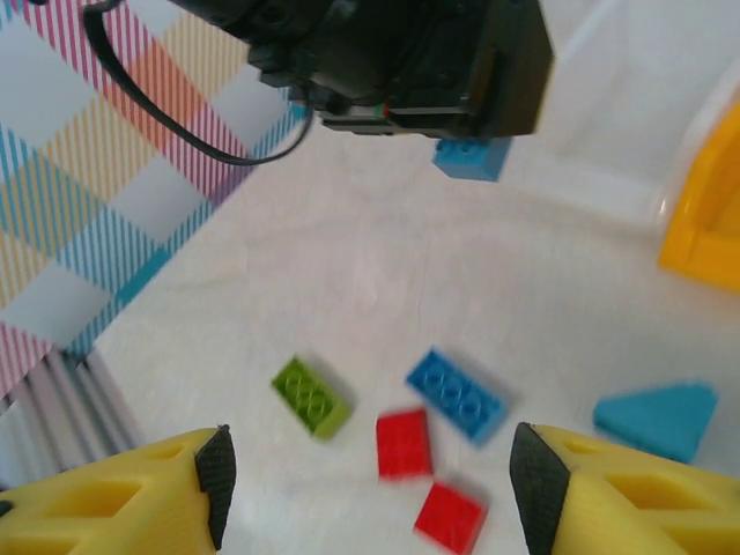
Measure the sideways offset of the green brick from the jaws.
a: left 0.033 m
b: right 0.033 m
a: left 0.033 m
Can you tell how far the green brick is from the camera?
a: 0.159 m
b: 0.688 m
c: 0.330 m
c: 0.330 m
